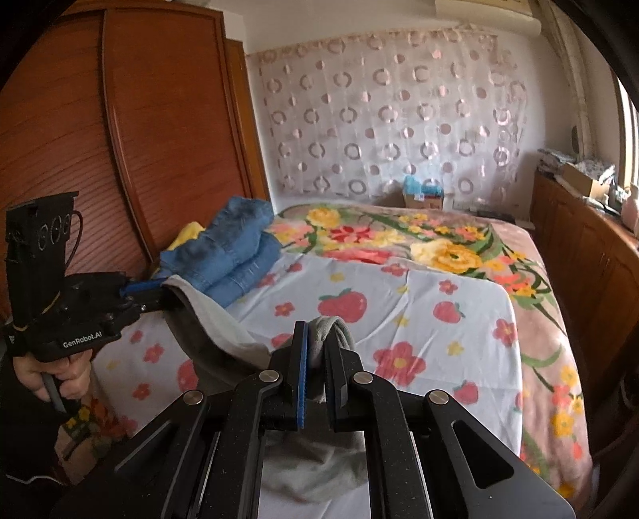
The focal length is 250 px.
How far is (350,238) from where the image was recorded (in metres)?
1.174

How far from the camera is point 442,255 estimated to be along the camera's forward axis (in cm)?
93.9

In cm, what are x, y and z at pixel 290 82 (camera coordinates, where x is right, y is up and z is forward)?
(-19.3, 157.2, 169.8)

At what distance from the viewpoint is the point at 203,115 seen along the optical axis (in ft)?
3.118

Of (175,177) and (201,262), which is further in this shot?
(175,177)

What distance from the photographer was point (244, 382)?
0.241 ft

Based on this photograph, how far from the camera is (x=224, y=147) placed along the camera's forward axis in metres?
1.130

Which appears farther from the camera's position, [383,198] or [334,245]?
[383,198]

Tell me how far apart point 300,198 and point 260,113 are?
0.937 metres

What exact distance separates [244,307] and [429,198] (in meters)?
1.682

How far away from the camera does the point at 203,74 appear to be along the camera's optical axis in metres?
0.859

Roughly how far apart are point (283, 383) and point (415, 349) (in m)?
0.269

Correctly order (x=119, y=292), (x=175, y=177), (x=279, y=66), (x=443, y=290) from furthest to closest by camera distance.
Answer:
(x=279, y=66)
(x=175, y=177)
(x=443, y=290)
(x=119, y=292)

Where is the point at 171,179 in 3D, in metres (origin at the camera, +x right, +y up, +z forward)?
(-0.602, 0.364, 0.881)

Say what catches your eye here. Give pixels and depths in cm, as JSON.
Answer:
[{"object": "wooden wardrobe", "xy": [120, 140], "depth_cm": 60.9}, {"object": "small cardboard box", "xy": [423, 198], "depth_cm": 166.9}]

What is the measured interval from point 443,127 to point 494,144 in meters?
0.435

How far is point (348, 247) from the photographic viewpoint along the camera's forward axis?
1.089 m

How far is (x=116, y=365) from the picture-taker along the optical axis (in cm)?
31.0
